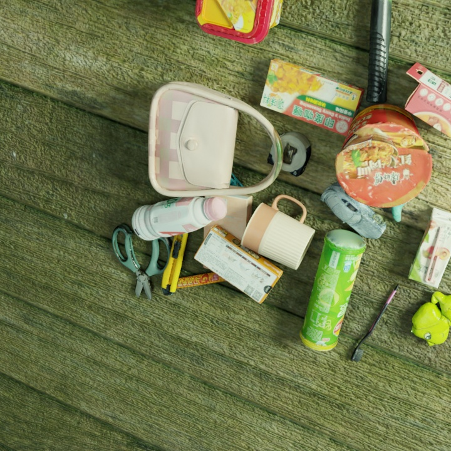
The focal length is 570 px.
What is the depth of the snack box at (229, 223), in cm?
106.7
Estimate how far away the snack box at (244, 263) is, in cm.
105.2
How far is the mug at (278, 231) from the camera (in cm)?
100.4
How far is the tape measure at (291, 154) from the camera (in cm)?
96.5
